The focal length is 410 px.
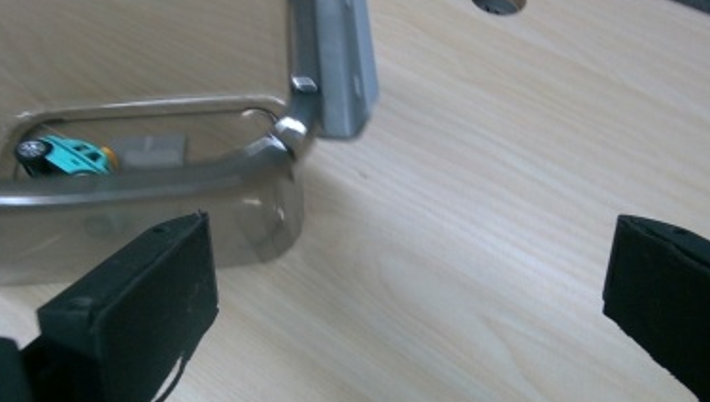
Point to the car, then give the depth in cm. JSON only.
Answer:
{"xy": [63, 157], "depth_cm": 23.2}

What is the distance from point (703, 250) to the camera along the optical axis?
6.6 centimetres

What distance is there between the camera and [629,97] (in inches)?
11.91

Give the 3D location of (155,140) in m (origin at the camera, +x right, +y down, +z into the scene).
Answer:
(-0.135, -0.041, 0.284)

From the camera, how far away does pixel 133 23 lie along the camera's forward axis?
1.096 feet

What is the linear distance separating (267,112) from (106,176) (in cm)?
17.9

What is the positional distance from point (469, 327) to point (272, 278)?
116 millimetres

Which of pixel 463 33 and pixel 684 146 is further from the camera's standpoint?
pixel 463 33

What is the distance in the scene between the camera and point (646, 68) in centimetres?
31.6

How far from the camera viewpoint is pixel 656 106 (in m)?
0.299

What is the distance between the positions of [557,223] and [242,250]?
196 mm

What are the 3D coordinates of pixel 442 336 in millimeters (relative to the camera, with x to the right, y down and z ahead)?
(49, 75, 226)

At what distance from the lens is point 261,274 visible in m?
0.242

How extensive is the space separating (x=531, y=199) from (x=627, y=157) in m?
0.082

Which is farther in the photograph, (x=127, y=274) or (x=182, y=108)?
(x=182, y=108)

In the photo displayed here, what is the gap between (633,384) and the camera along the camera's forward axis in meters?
0.214

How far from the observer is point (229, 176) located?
0.404ft

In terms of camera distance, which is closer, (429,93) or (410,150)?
(410,150)
